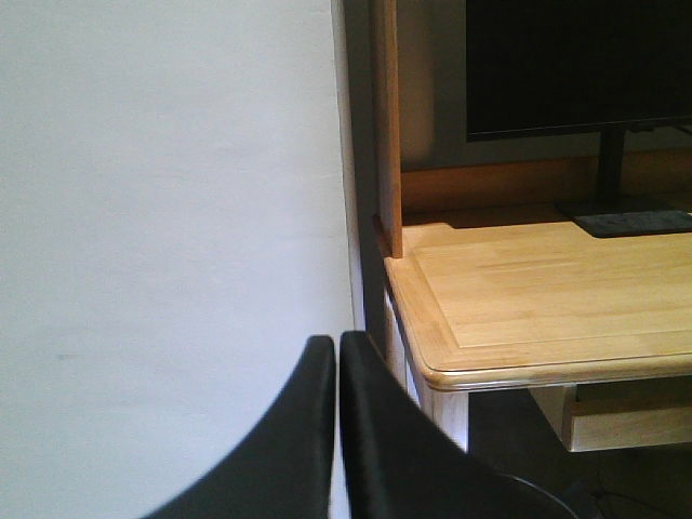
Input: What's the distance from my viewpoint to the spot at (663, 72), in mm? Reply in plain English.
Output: In this image, the depth of the spot at (663, 72) is roughly 795 mm.
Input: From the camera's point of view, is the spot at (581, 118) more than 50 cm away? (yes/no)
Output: Yes
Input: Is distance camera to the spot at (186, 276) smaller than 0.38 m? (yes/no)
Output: No
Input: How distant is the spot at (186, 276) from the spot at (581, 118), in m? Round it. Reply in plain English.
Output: distance from the spot at (581, 118) to the spot at (186, 276) is roughly 0.64 m
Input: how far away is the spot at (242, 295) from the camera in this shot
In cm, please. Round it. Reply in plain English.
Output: Seen from the camera, the spot at (242, 295) lies at a depth of 82 cm.
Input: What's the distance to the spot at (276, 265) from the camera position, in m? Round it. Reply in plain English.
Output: The spot at (276, 265) is at a depth of 0.81 m.
